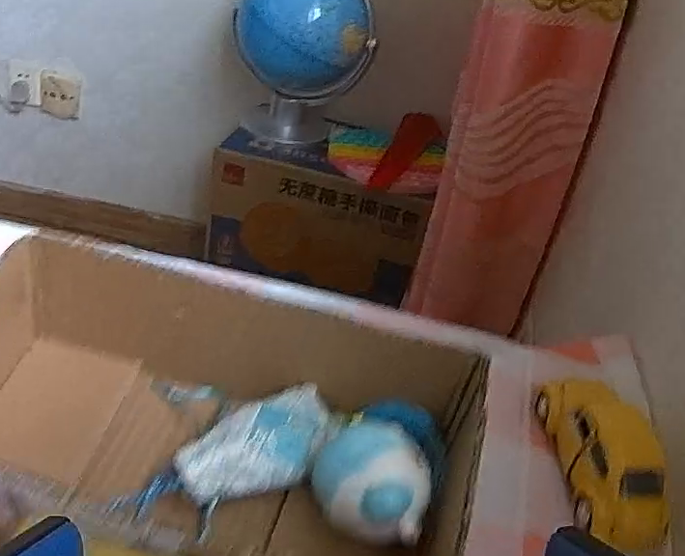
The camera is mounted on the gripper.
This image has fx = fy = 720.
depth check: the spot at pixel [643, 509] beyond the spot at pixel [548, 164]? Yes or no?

no

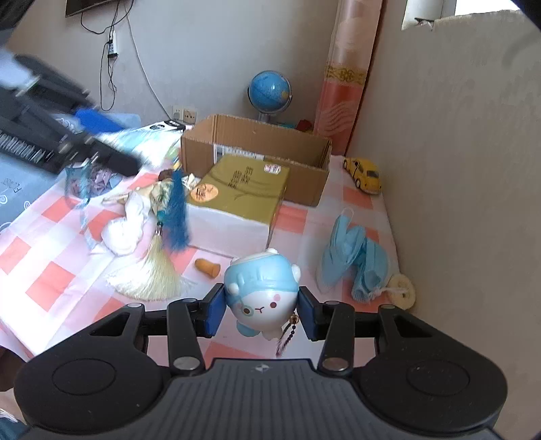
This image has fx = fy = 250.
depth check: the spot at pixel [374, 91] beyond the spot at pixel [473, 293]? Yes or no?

yes

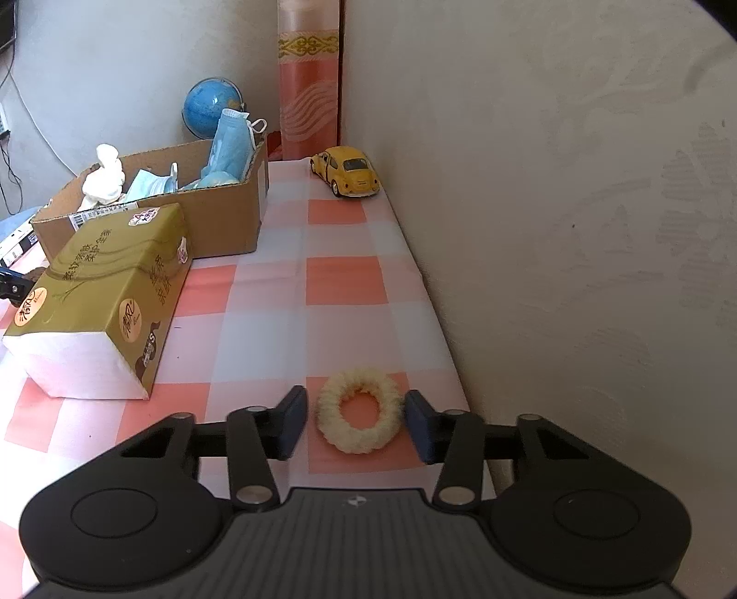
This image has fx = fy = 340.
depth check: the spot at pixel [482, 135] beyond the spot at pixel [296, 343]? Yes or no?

no

